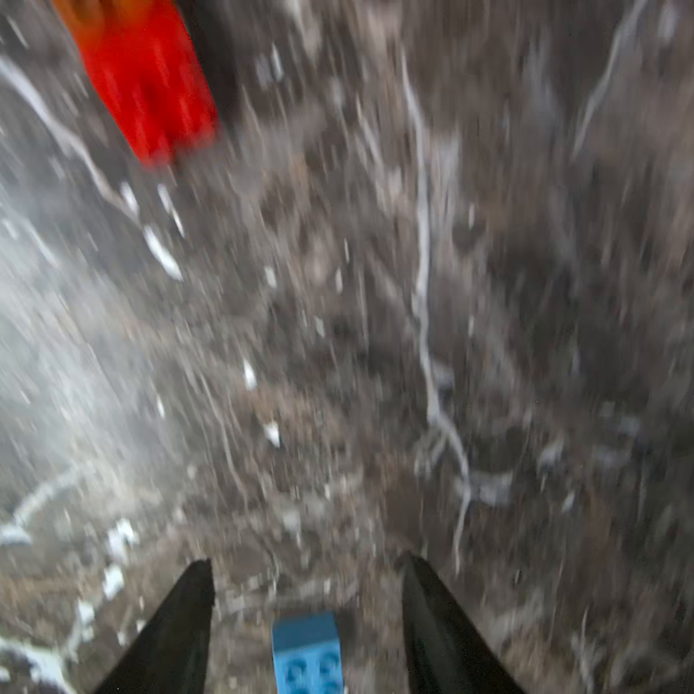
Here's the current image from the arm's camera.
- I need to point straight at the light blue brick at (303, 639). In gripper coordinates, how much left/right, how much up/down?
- right 0.1 centimetres, then down 11.1 centimetres
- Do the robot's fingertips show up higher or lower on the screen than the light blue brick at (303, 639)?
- higher
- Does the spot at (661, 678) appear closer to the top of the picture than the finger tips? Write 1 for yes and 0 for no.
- 0
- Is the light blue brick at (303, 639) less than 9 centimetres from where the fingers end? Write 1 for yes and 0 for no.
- 0
